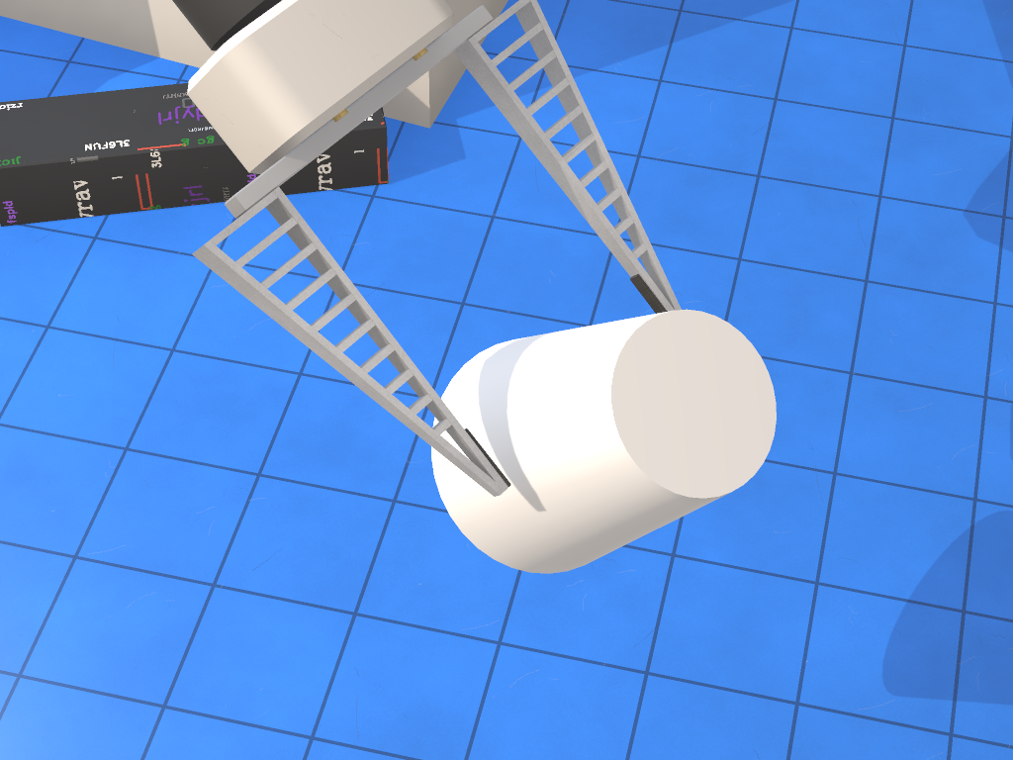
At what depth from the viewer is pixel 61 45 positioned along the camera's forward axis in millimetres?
1053

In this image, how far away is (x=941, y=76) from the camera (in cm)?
104.6

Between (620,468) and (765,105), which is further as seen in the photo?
(765,105)

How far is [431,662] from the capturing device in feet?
2.626

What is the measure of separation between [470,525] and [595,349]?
0.295 ft

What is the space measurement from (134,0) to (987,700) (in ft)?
1.780

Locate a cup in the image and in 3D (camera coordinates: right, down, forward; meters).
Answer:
(604, 434), at (0.028, 0.016, 0.584)

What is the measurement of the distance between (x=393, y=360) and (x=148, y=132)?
383mm

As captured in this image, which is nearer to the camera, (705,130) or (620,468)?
(620,468)

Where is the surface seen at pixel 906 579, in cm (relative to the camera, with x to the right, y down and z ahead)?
(16.3, 8.1, 83.1)

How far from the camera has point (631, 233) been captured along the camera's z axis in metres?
0.654

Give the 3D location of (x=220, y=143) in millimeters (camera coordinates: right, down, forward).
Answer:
(-133, -110, 948)

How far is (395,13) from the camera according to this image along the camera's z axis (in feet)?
1.976

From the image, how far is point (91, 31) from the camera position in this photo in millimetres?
1052

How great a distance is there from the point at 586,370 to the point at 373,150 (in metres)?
0.396

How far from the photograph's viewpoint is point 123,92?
97.1 cm

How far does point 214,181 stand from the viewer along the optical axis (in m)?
0.964

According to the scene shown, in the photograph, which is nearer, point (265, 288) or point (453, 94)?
point (265, 288)
